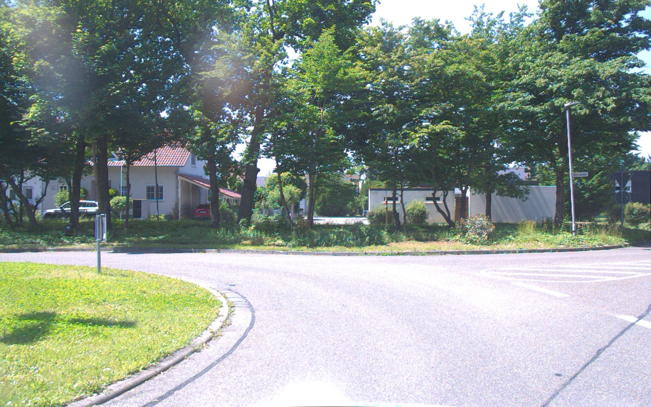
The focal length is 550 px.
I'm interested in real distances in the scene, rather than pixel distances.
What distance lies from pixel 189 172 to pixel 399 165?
2797 cm

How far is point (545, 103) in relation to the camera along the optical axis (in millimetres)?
21852

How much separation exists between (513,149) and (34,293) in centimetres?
2390

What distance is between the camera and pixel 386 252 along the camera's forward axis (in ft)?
57.0

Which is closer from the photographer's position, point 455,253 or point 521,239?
point 455,253

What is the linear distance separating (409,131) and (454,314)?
13.9 meters

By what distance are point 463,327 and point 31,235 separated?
826 inches

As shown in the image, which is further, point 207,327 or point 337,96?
point 337,96

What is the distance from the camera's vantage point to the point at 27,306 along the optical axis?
272 inches

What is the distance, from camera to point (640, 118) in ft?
67.8

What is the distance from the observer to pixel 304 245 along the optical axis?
18.8 metres

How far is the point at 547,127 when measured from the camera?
2349cm

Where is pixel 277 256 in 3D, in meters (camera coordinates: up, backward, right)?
(-1.62, -16.37, -1.61)

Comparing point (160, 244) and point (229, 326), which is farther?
point (160, 244)

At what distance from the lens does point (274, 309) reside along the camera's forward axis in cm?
781

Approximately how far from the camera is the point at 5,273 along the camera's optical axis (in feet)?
33.7

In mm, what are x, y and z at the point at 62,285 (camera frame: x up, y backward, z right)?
(-1274, -8600, -4212)

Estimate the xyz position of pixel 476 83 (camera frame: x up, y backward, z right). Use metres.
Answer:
(5.22, -25.69, 6.85)

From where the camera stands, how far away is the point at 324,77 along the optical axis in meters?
20.4

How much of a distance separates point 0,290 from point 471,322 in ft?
21.5

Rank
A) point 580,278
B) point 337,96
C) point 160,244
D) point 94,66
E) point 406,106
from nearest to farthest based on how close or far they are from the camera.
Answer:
point 580,278, point 94,66, point 160,244, point 406,106, point 337,96

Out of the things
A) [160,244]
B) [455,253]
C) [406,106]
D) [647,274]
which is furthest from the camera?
[406,106]

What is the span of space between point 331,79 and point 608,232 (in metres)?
12.4
